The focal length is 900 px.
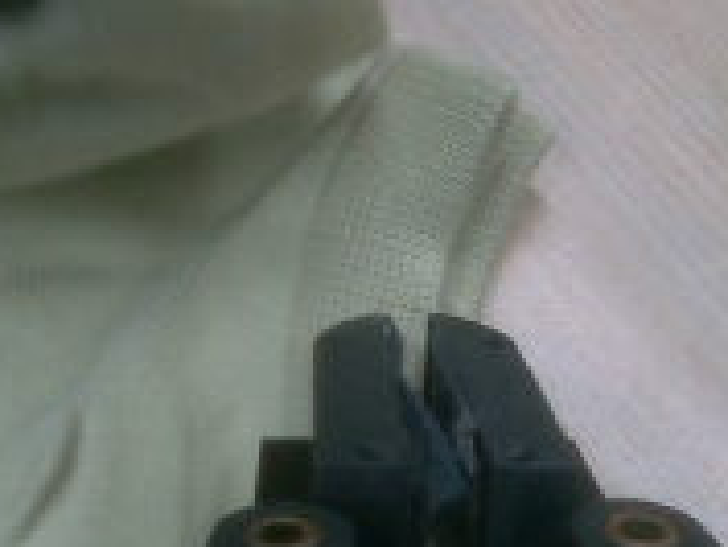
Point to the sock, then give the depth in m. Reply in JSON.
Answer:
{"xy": [133, 347], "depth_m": 0.128}

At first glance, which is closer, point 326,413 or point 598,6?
point 326,413

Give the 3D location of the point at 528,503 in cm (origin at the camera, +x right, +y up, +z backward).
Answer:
(1.2, -1.7, -6.7)

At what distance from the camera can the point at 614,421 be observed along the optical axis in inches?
4.71

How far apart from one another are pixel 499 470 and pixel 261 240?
0.07m

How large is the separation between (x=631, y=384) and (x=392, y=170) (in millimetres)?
44

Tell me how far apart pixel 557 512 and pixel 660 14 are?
10.5cm

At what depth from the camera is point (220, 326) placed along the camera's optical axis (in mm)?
123

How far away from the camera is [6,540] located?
4.78 inches

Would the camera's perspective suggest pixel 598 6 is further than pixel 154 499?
Yes

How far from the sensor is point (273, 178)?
13.6 cm

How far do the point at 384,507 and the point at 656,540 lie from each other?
0.064 feet

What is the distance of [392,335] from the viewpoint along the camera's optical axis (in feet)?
0.31

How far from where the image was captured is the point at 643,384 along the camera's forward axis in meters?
0.12

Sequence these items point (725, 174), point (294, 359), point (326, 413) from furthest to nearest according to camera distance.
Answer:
point (725, 174)
point (294, 359)
point (326, 413)

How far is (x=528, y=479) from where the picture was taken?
0.07 m

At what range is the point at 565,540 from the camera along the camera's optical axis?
0.06 m

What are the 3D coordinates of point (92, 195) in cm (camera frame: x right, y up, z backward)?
(-4.0, 1.1, -13.1)
